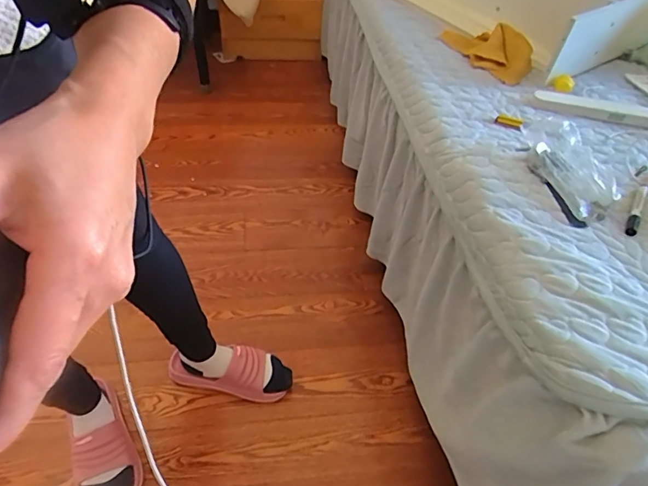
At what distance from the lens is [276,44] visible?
71.16 inches

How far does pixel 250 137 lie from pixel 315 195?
37.9 centimetres

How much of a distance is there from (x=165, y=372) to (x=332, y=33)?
122.9cm

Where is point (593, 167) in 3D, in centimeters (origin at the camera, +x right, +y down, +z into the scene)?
(40.5, -11.3, 66.4)

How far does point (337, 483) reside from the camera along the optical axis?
2.619 ft

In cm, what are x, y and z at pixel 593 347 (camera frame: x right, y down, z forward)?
(28.7, 11.1, 47.2)

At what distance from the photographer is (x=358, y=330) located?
3.287 feet

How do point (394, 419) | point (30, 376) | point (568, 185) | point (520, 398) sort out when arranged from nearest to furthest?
point (30, 376)
point (520, 398)
point (568, 185)
point (394, 419)

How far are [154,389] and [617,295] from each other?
806 millimetres

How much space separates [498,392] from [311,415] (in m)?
0.429

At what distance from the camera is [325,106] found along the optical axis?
161.0 centimetres

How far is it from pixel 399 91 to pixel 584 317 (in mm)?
597

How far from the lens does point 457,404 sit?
2.188ft

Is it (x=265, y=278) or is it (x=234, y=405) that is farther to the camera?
(x=265, y=278)

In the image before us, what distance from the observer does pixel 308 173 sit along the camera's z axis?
4.589ft

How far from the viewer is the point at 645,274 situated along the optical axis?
22.25 inches

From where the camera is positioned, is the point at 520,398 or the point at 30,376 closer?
the point at 30,376

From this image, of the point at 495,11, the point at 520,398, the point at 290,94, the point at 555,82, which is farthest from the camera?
the point at 290,94

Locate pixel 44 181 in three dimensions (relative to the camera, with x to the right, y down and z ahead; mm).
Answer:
(-100, -22, 158)

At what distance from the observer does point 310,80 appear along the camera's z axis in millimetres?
1722

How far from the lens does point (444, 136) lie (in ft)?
2.529

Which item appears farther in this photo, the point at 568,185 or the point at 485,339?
the point at 568,185

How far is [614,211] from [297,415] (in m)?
0.656
